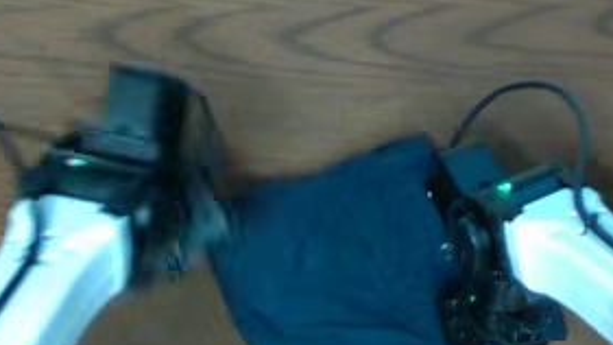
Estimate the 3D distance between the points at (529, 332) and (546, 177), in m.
0.186
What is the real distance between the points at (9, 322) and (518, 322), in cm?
43.3
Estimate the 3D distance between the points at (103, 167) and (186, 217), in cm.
15.3
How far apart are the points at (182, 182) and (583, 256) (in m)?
0.330
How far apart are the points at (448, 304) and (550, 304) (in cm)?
8.7
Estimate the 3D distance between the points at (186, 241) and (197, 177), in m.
0.051
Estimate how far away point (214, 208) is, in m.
0.780
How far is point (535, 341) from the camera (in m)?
0.838
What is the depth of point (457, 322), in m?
0.849
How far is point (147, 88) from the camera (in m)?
0.659
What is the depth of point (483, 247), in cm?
69.1
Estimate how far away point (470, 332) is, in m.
0.844
